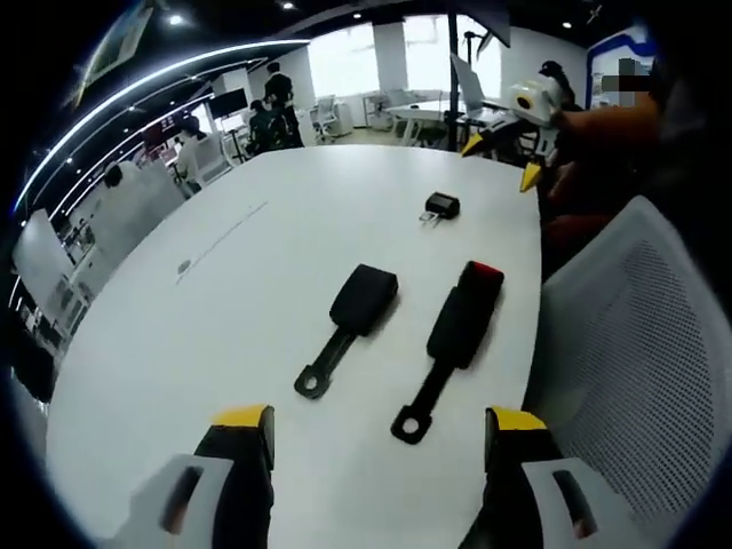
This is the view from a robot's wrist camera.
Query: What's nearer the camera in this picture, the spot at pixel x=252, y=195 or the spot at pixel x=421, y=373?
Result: spot at pixel x=421, y=373
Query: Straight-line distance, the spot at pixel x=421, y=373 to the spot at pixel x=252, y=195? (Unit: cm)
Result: 59.2
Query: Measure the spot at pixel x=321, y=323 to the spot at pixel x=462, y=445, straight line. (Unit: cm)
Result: 19.7
